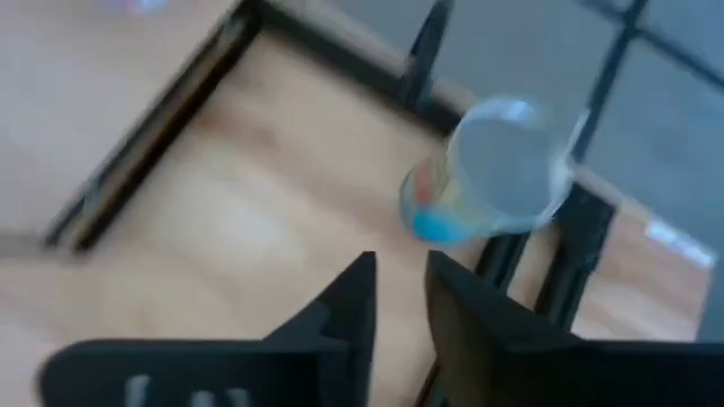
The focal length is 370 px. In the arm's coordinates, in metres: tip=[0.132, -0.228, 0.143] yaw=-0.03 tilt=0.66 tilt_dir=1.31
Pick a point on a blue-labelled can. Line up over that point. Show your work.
Blue-labelled can: at (488, 185)
Where the gripper would land: (343, 292)
Gap right in the picture ≈ 0.063 m
Gap up in the picture ≈ 0.050 m
Picture right, in the arm's axes = (cos(yaw), sin(yaw)) = (cos(-0.03), sin(-0.03)) = (1.000, -0.030)
Picture up, in the arm's axes = (-sin(yaw), cos(yaw)) = (0.030, 1.000)
Move = gap right × picture right + gap up × picture up = 0.063 × (1.000, -0.030) + 0.050 × (0.030, 1.000) = (0.065, 0.048) m
Target = tip + move = (0.132, -0.228) + (0.065, 0.048) = (0.197, -0.180) m
Length of the move = √(0.065² + 0.048²) = 0.081 m
Lined up before moving (within 0.02 m)? 0.081 ≥ 0.02, so no
